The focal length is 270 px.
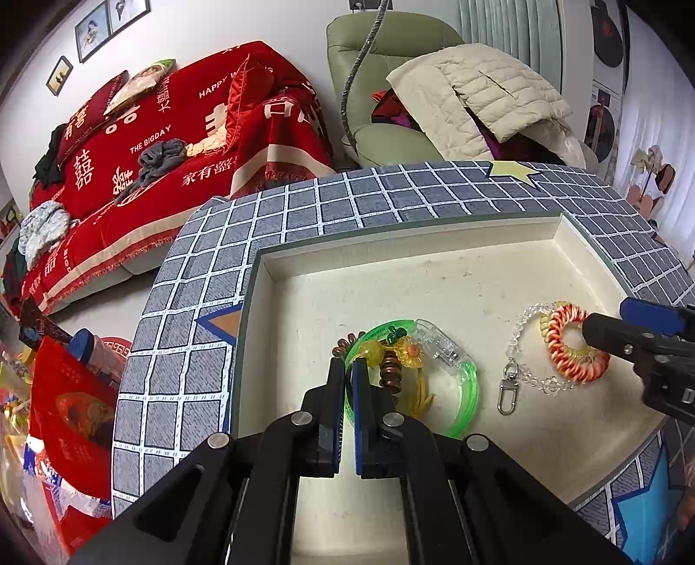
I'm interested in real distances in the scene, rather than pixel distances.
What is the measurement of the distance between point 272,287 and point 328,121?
145.8 cm

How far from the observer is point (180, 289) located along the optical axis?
233 millimetres

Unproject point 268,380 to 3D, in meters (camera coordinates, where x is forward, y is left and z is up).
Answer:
(0.158, 0.052, -0.053)

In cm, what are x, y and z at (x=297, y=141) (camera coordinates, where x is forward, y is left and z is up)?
(69.3, 15.9, 46.3)

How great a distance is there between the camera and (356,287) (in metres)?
0.203

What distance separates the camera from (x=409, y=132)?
0.592 metres

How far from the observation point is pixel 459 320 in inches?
6.80

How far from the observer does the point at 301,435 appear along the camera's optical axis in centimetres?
7.3

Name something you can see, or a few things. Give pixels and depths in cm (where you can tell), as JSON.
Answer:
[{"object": "clear bead chain", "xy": [513, 346]}, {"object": "red-and-white coil tie", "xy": [574, 365]}, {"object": "red throw", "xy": [174, 144], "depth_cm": 92.3}, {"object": "cream jacket", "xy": [478, 87], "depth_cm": 43.0}, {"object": "yellow flower charm", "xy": [411, 352], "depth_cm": 13.6}, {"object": "cream tray", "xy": [435, 244], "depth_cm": 21.1}]

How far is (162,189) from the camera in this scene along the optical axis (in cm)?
76.7

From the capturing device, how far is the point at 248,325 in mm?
159

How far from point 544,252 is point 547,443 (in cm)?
17.8

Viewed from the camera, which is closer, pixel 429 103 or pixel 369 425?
pixel 369 425

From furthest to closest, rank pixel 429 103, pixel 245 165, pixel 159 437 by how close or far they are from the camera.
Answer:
pixel 245 165 → pixel 429 103 → pixel 159 437

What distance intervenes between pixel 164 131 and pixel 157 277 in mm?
1371

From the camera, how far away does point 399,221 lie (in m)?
0.257

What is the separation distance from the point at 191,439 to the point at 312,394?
11.6cm

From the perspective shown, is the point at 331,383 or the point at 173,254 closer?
the point at 331,383
